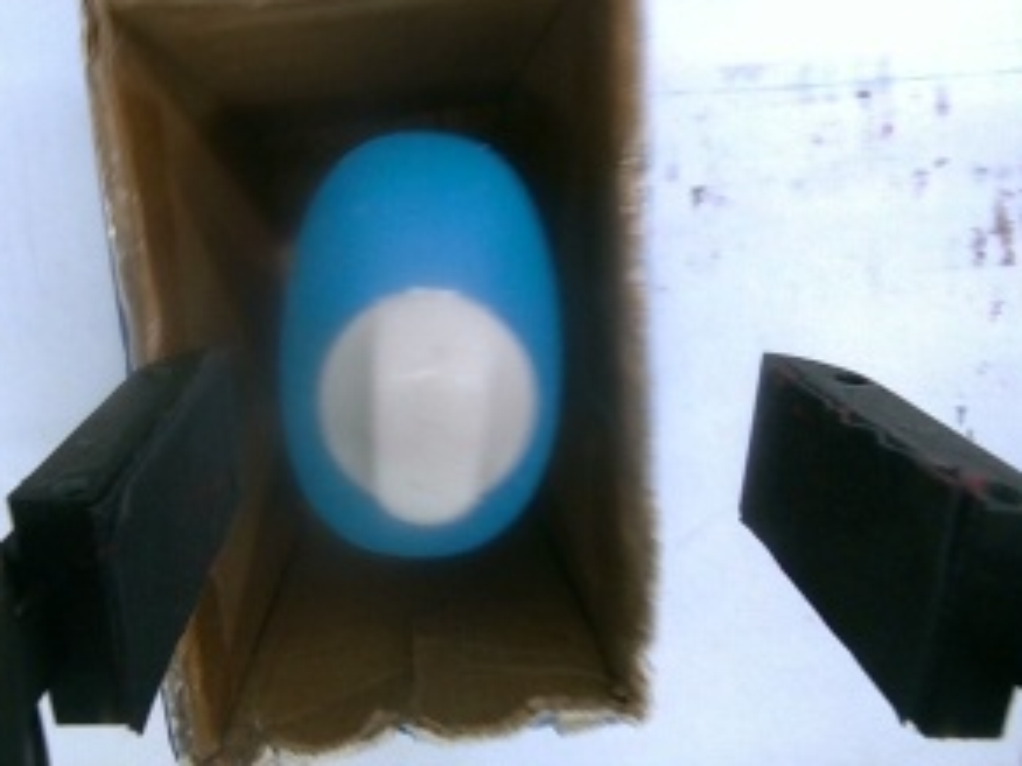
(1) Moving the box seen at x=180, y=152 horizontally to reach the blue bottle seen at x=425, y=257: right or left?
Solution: right
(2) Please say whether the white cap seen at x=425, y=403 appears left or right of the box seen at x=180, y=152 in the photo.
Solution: right
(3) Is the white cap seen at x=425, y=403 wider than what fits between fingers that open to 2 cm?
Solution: Yes
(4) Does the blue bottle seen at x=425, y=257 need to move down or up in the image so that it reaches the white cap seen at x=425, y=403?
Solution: down
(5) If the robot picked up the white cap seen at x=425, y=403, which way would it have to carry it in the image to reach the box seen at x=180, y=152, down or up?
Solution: up
